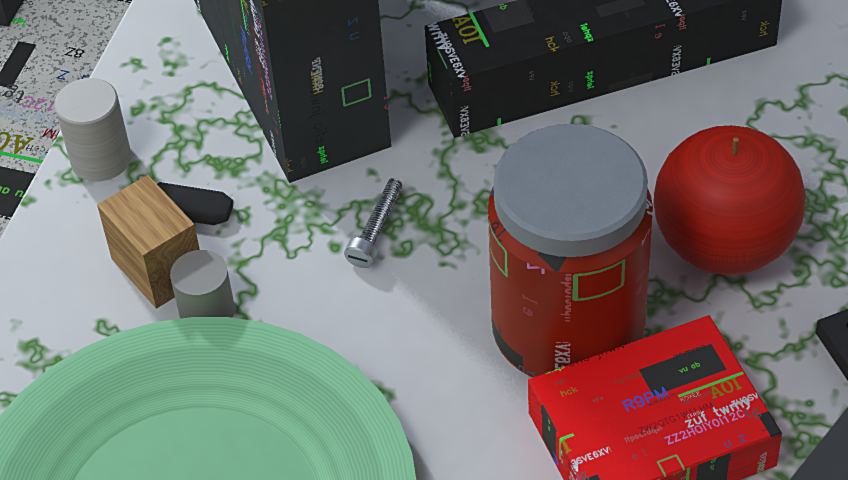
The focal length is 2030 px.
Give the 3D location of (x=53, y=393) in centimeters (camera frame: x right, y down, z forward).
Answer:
(-17.1, 7.1, 93.6)

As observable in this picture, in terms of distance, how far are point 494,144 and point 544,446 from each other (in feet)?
0.608

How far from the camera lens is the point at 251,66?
101.4 cm

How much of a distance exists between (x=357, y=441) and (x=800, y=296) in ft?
0.742

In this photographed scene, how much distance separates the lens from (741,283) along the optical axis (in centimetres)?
97.5

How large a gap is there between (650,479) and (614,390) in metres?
0.049

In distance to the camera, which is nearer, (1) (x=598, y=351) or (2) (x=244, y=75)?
(1) (x=598, y=351)

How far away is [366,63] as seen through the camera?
3.239 ft

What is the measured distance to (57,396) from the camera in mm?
936

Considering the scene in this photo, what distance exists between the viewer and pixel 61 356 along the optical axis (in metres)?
0.967

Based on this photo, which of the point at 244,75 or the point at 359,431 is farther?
the point at 244,75

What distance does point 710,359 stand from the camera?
914 millimetres

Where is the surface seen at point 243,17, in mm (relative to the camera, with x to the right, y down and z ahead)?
(-88, -108, 987)

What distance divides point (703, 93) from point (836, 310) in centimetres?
15.2

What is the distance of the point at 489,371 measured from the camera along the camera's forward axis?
950 mm

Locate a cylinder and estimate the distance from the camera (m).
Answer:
[93, 129], 1.005 m

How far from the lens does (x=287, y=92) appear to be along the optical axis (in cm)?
97.9

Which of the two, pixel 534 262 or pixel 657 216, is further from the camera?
pixel 657 216
